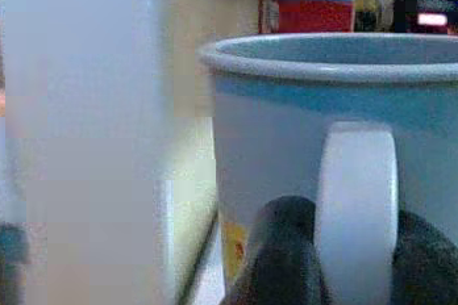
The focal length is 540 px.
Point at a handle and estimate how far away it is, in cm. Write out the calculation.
Location: (357, 211)
Opposite edges: (318, 258), (392, 262)
Apparent span = sqrt((392 - 318)**2 + (262 - 258)**2) = 74 px
Physical span ~ 1.0 cm
Depth = focal length * physical span / apparent span = 540 * 1.0 / 74 = 7.3 cm
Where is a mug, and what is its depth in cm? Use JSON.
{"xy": [369, 125], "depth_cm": 9.5}
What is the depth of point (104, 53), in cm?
28.0
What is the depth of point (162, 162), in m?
0.30
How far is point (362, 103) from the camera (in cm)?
9.5
